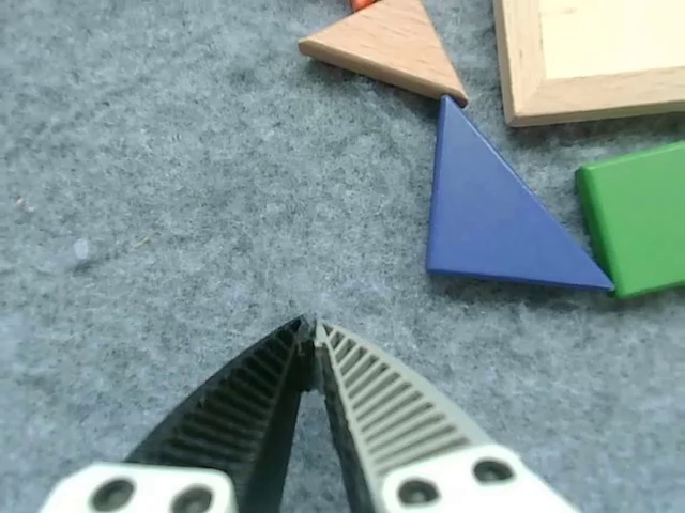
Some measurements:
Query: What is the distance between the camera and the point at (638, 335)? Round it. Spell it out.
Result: Thirteen centimetres
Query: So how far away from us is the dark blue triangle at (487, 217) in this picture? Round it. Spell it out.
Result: Twelve centimetres
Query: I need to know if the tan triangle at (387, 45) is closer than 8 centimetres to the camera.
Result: No
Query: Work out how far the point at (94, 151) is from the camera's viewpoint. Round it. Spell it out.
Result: Fourteen centimetres
